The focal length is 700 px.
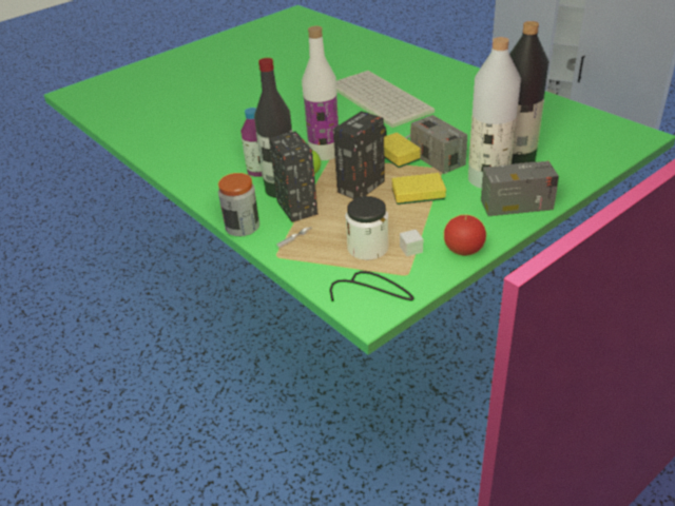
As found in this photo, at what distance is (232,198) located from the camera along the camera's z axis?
137.0cm

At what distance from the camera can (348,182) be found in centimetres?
149.5

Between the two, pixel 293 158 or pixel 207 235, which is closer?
pixel 293 158

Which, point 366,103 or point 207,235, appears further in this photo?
point 207,235

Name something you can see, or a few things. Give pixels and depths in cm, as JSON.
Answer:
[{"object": "box", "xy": [293, 176], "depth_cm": 139.5}, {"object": "sponge", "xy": [401, 151], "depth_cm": 159.8}, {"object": "bottle", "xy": [320, 98], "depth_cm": 155.2}]

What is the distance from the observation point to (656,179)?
96.5 cm

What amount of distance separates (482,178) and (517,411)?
595 mm

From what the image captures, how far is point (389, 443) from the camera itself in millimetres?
1957

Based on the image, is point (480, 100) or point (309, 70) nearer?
point (480, 100)

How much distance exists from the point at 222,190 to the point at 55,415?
1.14 m

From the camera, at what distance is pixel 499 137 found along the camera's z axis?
4.725 feet

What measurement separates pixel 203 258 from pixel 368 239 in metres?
1.46

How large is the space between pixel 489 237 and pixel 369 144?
310mm

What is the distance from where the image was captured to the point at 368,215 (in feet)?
4.23

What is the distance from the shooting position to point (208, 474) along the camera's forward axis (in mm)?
1904

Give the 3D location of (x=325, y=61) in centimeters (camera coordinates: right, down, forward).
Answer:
(-2.7, -41.6, 153.0)

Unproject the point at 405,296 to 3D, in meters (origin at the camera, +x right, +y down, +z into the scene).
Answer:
(0.120, 0.077, 1.254)

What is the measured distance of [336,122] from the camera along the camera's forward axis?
161.3 cm
